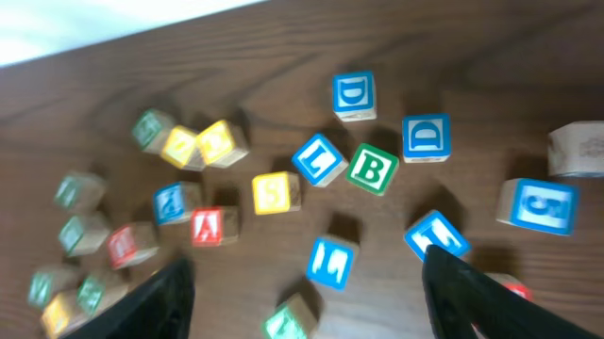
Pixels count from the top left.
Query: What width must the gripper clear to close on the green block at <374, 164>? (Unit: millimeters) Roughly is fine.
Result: The green block at <374, 164>: about 31 mm.
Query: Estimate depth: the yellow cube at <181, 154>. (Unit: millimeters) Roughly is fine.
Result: It's roughly 281 mm from the lens.
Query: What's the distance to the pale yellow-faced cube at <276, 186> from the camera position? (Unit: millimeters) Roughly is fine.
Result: Depth: 246 mm.
